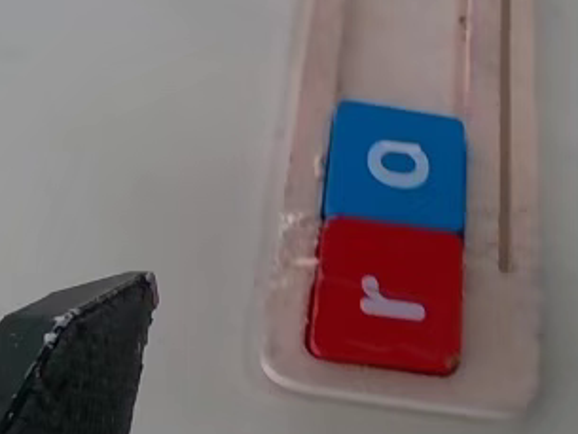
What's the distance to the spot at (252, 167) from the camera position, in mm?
167 millimeters
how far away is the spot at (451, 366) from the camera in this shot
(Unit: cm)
14.7 centimeters
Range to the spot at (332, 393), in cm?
14.5 centimeters
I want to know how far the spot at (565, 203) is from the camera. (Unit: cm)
17.1 centimeters
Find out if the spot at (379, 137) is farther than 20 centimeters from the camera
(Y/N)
N
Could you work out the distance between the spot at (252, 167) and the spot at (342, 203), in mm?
22 millimeters
